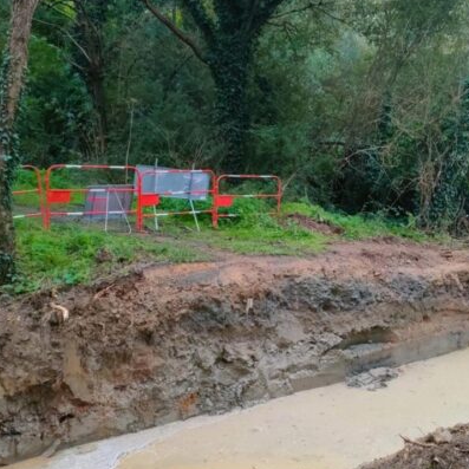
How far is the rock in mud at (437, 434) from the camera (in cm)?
566.4
